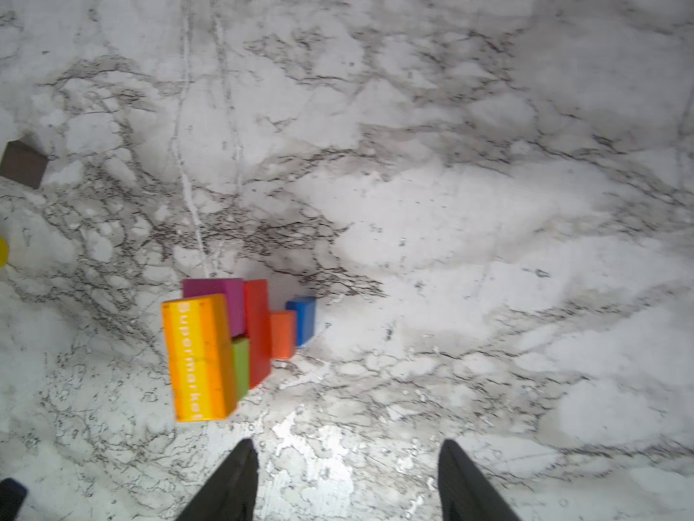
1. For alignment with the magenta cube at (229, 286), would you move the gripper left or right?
left
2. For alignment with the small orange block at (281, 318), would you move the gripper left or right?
left
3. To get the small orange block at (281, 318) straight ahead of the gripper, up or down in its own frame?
down
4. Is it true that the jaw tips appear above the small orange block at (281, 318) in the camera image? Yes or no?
no
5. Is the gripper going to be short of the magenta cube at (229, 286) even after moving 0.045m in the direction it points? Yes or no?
yes
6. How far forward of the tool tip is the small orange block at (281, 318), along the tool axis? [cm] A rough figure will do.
12cm
